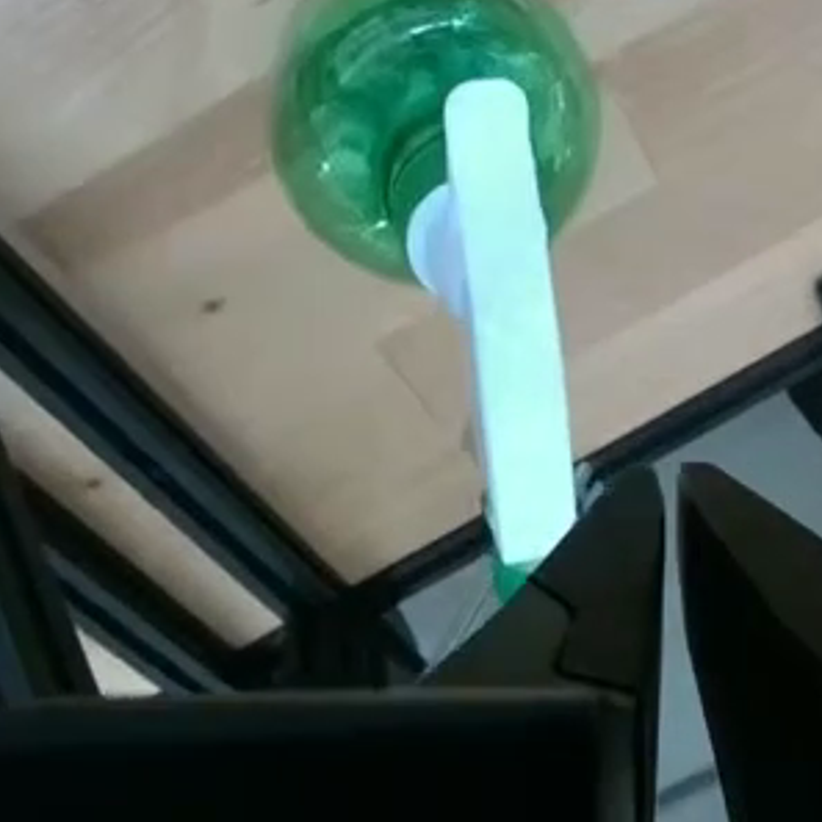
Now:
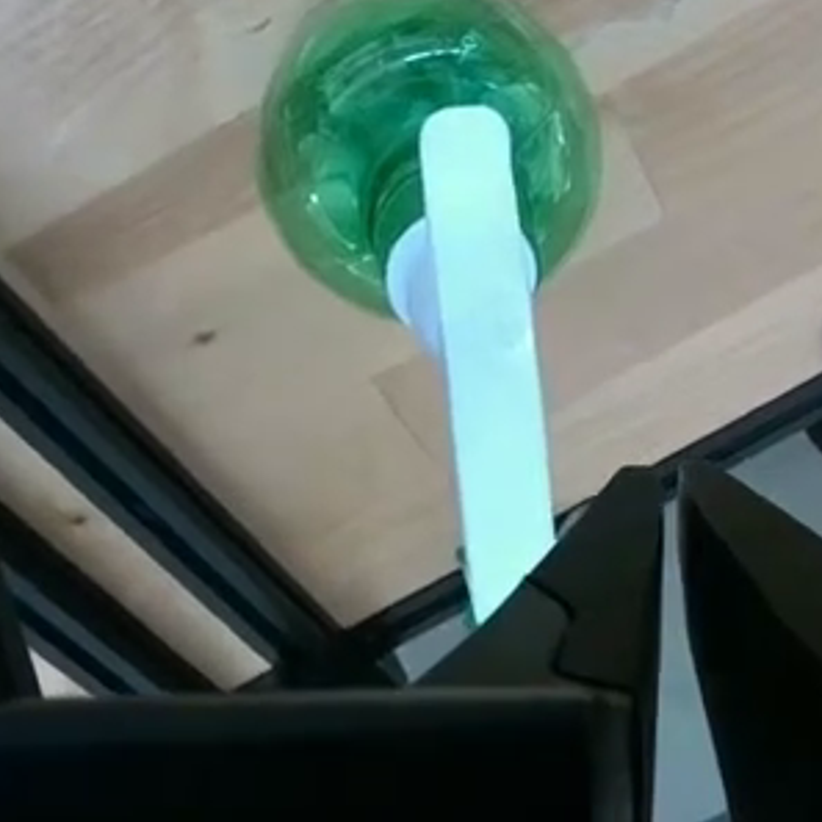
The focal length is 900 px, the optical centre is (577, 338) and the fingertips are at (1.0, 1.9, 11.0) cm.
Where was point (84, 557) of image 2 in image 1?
[98, 520]
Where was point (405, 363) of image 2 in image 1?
[410, 327]
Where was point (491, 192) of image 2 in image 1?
[512, 164]
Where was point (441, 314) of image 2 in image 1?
[467, 281]
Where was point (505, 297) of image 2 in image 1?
[526, 265]
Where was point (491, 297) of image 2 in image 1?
[513, 265]
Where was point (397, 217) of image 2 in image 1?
[412, 186]
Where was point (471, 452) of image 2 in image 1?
[496, 412]
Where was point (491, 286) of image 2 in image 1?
[513, 255]
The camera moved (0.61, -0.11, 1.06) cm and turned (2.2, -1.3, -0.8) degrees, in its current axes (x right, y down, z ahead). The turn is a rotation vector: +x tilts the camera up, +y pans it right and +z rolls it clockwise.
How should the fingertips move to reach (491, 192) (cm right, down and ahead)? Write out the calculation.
Same point in image 1: (512, 164)
Lens distortion: small
Corrected for the turn = (512, 164) rotated by (-2.2, 1.3, 0.8) degrees = (535, 199)
Disparity in x = 535 - 491 = 44 px
Pixels from centre = 535 - 577 = -42 px
Depth = (focal length × move right - pixels from centre × move ahead) / disparity = (900 × 0.61 - (-42) × 1.06) / 44 = (549 - (-44.52)) / 44 = 593.52 / 44 = 13.5 cm
Right of the camera = (x - centre x) × depth / focal length = (491 - 577) × 13.5 / 900 = -1.3 cm
Down from the camera = (y - centre y) × depth / focal length = (192 - 338) × 13.5 / 900 = -2.2 cm
From the fingertips = (right, down, depth) - fingertips = (-1.3, -2.2, 13.5) - (1.0, 1.9, 11.0) = (-2.3, -4.1, 2.5) cm
Would closing now pinch that exact spot? no
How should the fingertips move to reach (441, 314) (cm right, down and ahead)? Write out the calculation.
Same point in image 1: (467, 281)
Lens distortion: small
Corrected for the turn = (467, 281) rotated by (-2.2, 1.3, 0.8) degrees = (488, 314)
Disparity in x = 488 - 441 = 47 px
Pixels from centre = 488 - 577 = -89 px
Depth = (focal length × move right - pixels from centre × move ahead) / disparity = (900 × 0.61 - (-89) × 1.06) / 47 = (549 - (-94.34)) / 47 = 643.34 / 47 = 13.7 cm
Right of the camera = (x - centre x) × depth / focal length = (441 - 577) × 13.7 / 900 = -2.1 cm
Down from the camera = (y - centre y) × depth / focal length = (314 - 338) × 13.7 / 900 = -0.4 cm
From the fingertips = (right, down, depth) - fingertips = (-2.1, -0.4, 13.7) - (1.0, 1.9, 11.0) = (-3.1, -2.3, 2.7) cm
Would closing now pinch that exact spot? no
